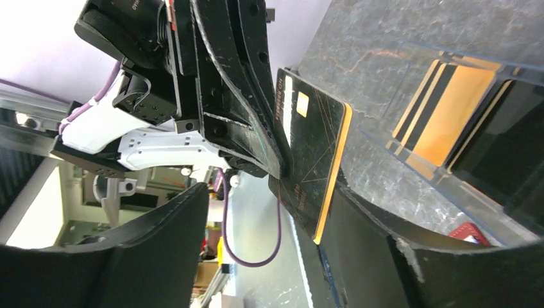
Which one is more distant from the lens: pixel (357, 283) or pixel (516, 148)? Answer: pixel (516, 148)
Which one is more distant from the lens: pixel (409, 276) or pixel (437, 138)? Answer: pixel (437, 138)
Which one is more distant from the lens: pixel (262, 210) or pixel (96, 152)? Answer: pixel (262, 210)
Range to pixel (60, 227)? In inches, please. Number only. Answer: 197.2
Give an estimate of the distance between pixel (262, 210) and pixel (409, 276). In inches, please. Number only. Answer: 24.2
